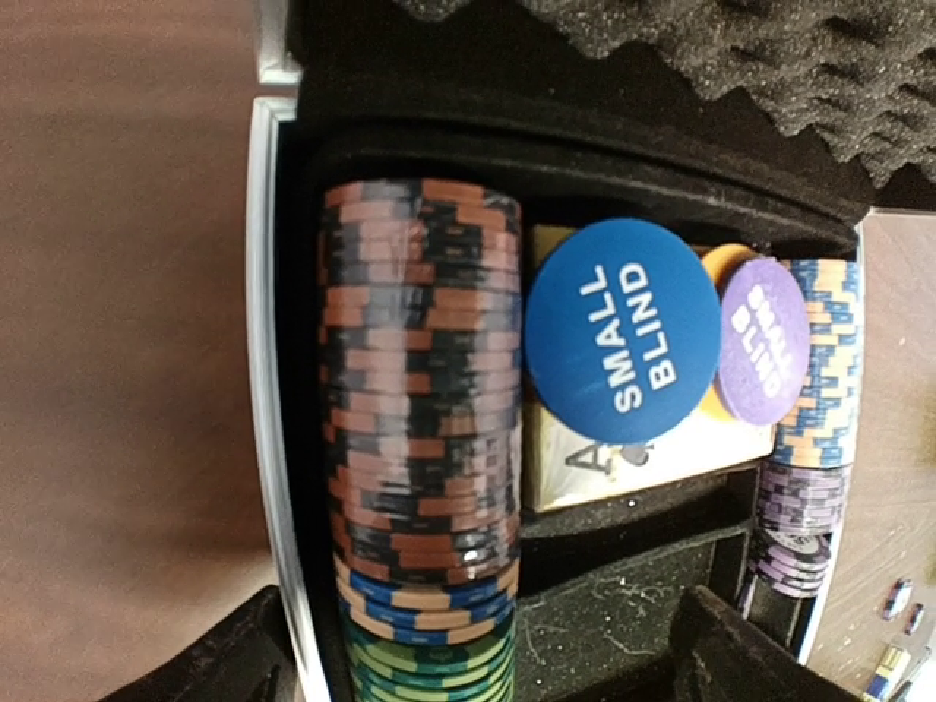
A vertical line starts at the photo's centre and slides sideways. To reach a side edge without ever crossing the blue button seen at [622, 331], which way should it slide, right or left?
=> left
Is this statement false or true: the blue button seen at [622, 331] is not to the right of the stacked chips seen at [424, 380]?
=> false
